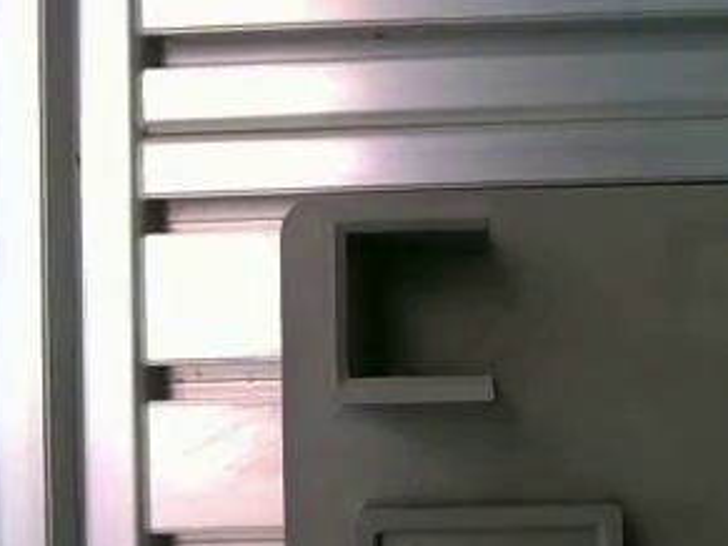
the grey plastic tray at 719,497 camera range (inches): 8.6
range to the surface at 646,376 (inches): 8.7
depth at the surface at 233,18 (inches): 9.7
